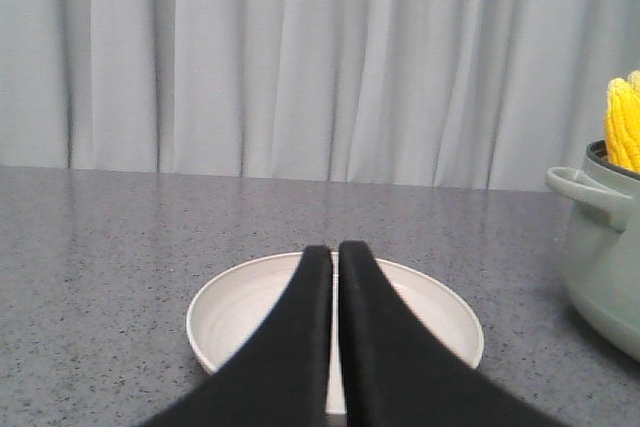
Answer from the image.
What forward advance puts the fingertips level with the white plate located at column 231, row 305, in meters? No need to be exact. 0.21 meters
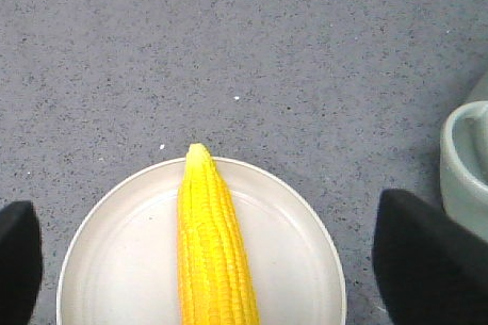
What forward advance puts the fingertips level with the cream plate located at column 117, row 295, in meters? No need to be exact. 0.20 meters
